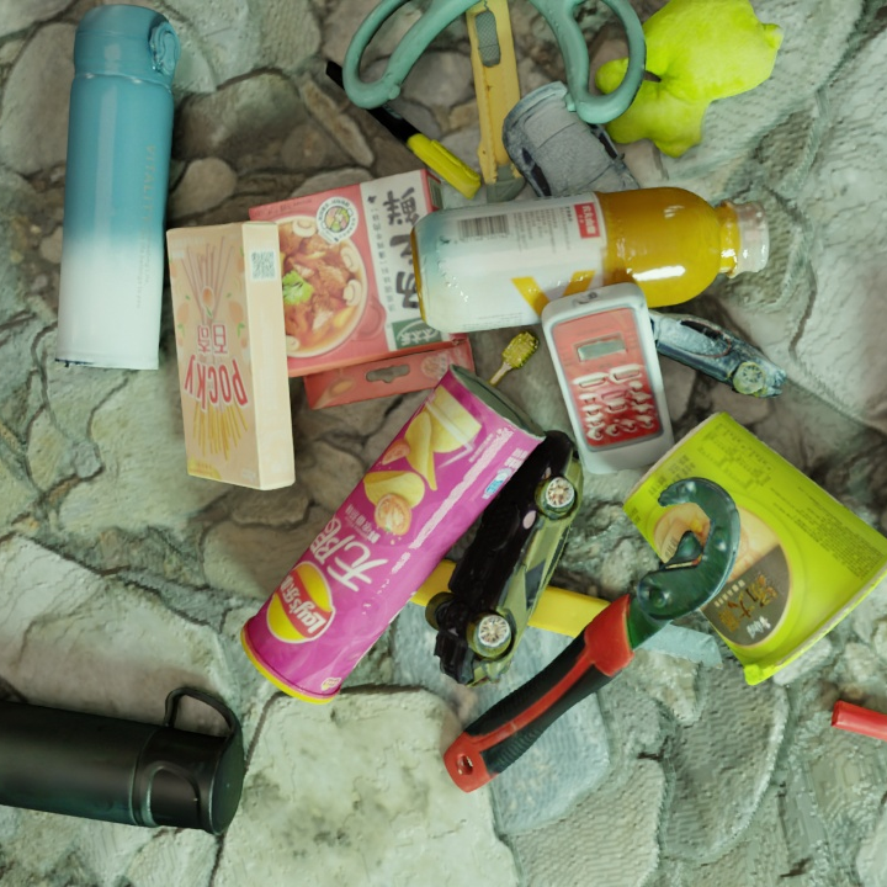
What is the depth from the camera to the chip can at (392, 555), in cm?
66.8
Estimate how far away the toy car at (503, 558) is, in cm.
65.9
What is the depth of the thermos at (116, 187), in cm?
70.4
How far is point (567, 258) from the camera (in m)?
0.582
